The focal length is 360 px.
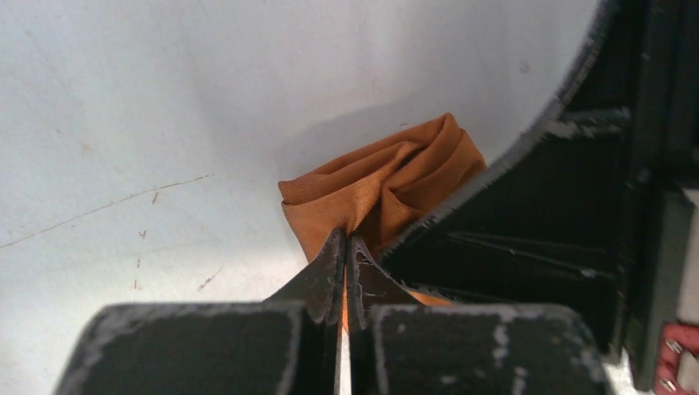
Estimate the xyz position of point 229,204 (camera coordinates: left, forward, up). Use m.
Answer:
(0.058, 0.168, -0.003)

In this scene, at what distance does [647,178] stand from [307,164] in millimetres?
122

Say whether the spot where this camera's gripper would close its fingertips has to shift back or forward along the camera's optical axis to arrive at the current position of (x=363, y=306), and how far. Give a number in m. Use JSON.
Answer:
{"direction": "back", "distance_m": 0.074}

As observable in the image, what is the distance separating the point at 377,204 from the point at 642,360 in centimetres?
9.7

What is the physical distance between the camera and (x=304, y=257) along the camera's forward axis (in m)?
0.173

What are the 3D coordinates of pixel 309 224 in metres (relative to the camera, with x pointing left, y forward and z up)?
(0.019, 0.158, -0.011)

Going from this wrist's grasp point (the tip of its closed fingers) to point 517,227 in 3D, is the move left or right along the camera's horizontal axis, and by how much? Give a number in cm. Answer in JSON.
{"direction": "right", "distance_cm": 5.2}

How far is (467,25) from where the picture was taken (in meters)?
0.152

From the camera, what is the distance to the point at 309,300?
79 mm

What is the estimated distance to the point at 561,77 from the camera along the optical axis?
15.6cm

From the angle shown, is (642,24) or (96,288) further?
(96,288)

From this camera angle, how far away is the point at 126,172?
16.4 cm

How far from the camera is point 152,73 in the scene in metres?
0.156

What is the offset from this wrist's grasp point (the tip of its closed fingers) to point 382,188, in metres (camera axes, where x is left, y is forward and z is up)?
(-0.015, 0.003, 0.022)

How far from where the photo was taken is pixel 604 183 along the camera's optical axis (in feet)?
0.297

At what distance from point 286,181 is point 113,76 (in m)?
0.089

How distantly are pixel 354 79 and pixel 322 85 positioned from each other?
15 millimetres

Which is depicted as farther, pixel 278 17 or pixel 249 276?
pixel 249 276

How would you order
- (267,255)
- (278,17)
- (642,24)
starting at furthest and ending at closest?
(267,255), (278,17), (642,24)

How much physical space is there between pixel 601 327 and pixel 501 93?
4.08 inches

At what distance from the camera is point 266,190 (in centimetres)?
16.6

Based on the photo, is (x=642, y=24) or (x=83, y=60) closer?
(x=642, y=24)

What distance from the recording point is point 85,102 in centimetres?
15.8

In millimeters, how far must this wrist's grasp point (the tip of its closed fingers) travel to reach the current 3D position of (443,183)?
48

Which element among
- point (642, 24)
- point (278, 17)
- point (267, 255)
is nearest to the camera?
point (642, 24)

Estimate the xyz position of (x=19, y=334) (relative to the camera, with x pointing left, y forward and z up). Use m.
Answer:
(0.170, 0.181, -0.070)

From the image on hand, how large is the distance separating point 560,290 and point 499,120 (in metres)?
0.085
